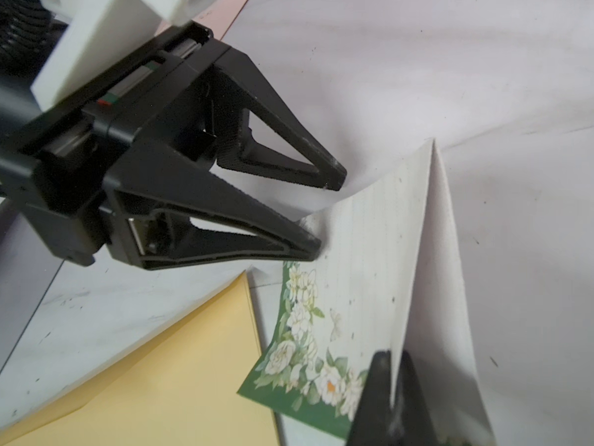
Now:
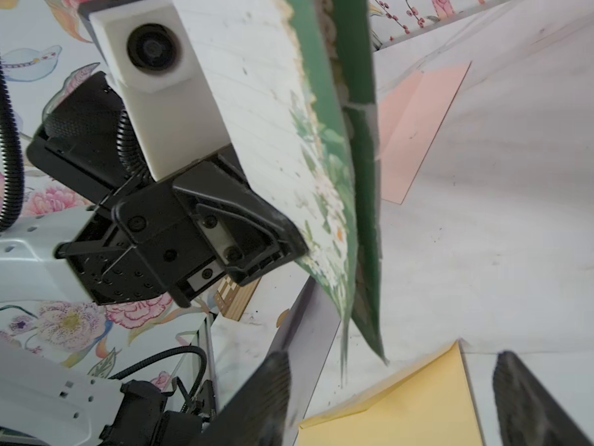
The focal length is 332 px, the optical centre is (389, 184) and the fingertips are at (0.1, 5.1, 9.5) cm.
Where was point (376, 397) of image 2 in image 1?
[100, 381]
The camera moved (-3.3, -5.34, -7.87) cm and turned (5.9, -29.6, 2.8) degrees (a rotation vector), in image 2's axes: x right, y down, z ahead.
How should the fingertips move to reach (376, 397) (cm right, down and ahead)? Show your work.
Match in image 1: (100, 381)
Lens distortion: small
Corrected for the turn = (100, 381) rotated by (-5.9, 29.6, -2.8) degrees = (322, 384)
Shift in x = 322 − 376 = -54 px
Pixels from centre = 322 − 389 = -67 px
Depth = (focal length × move right − pixels from centre × move ahead) / shift = (332 × (-3.3) − (-67) × (-7.87)) / (-54) = (-1095.6 − 527.29) / (-54) = -1622.89 / (-54) = 30.1 cm
Right of the camera ≈ -1.2 cm
Down from the camera ≈ 18.0 cm
Offset = (right, down, depth) − fingertips = (-1.2, 18.0, 30.1) − (0.1, 5.1, 9.5) = (-1.3, 12.9, 20.6) cm
Between the fingers? no
